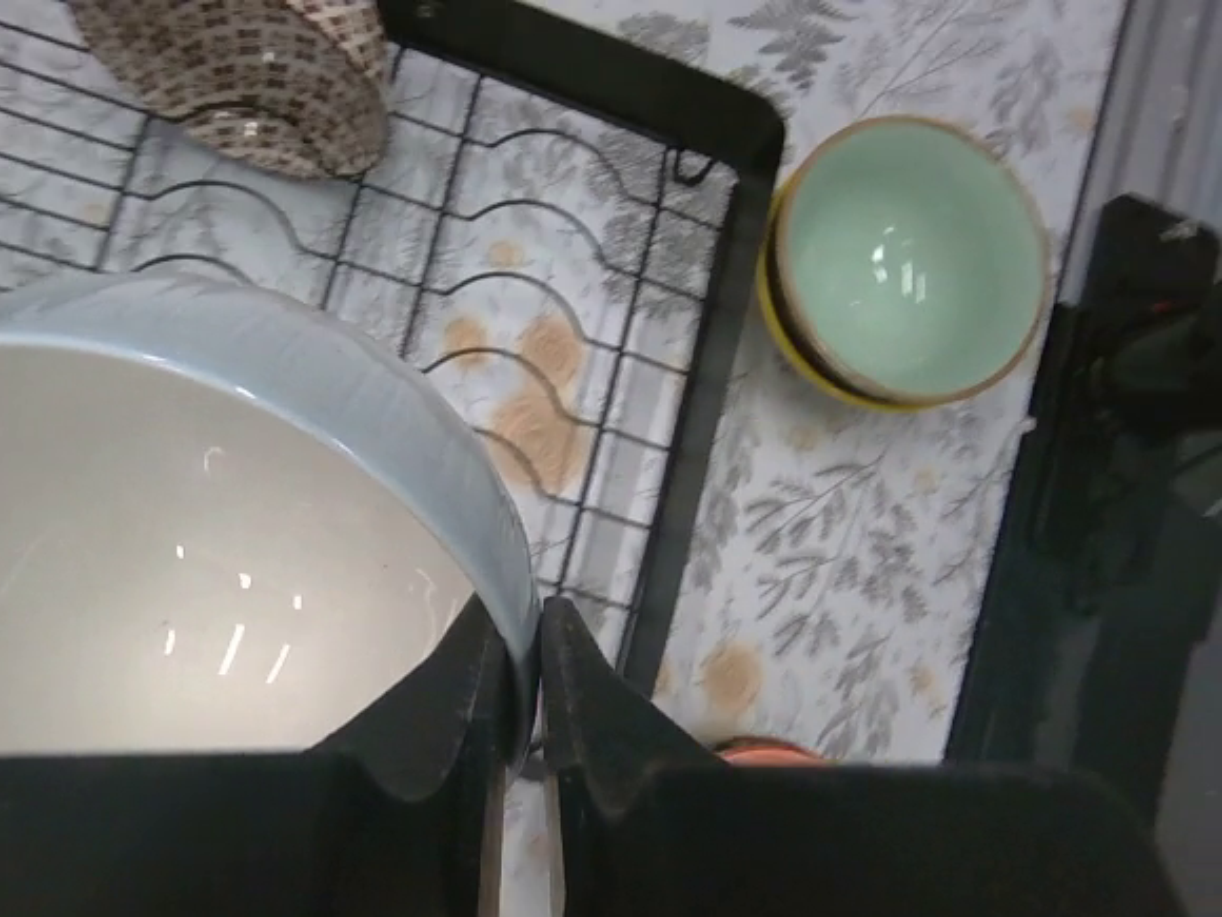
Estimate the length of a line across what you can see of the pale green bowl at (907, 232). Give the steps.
Real size ≈ 11.8 cm
Opposite edges: (809, 160), (1012, 363)
Size in the image = √((1012 - 809)² + (363 - 160)²) = 287 px
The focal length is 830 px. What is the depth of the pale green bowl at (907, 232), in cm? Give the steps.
Distance = focal length × real size / size in the image = 830 × 11.8 / 287 = 34.1 cm
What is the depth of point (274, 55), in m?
0.28
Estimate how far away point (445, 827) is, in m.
0.06
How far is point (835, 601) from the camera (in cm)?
39.5
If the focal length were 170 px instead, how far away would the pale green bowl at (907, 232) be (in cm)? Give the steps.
Distance = focal length × real size / size in the image = 170 × 11.8 / 287 = 7.0 cm
